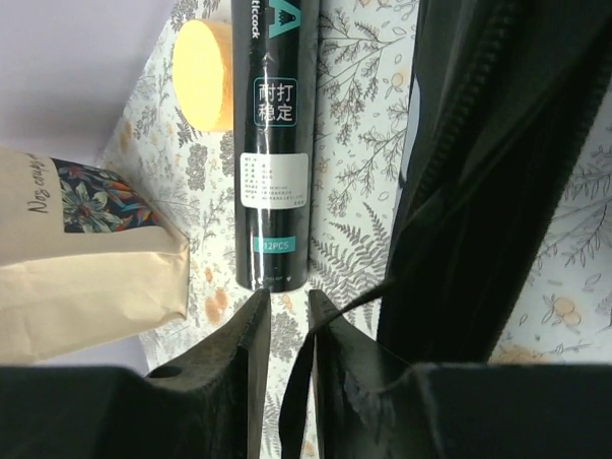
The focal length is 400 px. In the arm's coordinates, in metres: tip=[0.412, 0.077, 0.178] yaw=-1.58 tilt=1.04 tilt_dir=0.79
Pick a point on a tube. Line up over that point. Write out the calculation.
Tube: at (274, 30)
Spot straight below the gripper: (486, 241)
Error right in the image ≈ -0.133 m
Error up in the image ≈ 0.141 m
Image right, in the arm's axes = (cos(yaw), sin(yaw)) = (cos(-1.58), sin(-1.58)) = (-0.009, -1.000)
Image up, in the arm's axes = (-sin(yaw), cos(yaw)) = (1.000, -0.009)
Move = error right × image right + error up × image up = -0.133 × (-0.009, -1.000) + 0.141 × (1.000, -0.009) = (0.142, 0.132) m
New position = tip + move = (0.412, 0.077) + (0.142, 0.132) = (0.554, 0.209) m
Length of the move = √(0.142² + 0.132²) = 0.194 m
Lined up before the move (within 0.02 m)? 0.194 ≥ 0.02, so no
